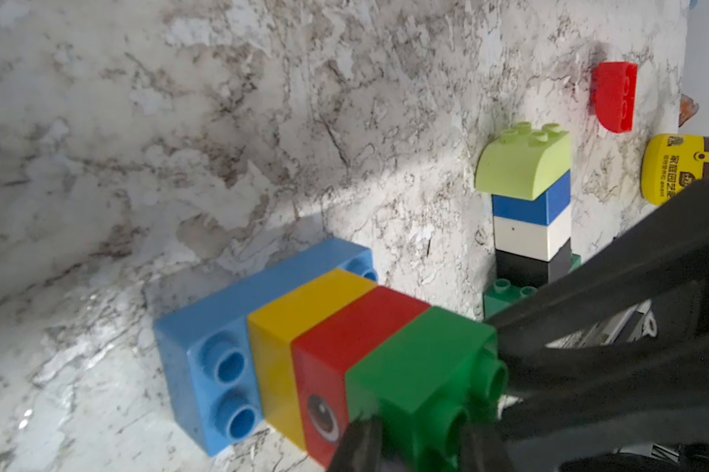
Query: To slide the green brick located at (430, 380) horizontally in the image until it touches the light blue brick located at (205, 331), which way does the green brick located at (430, 380) move, right or left?
Result: Left.
Query: For an arm entering from the right edge of the camera's view, which of the light blue brick located at (205, 331) or the green brick located at (430, 380) is first in line?
Result: The green brick.
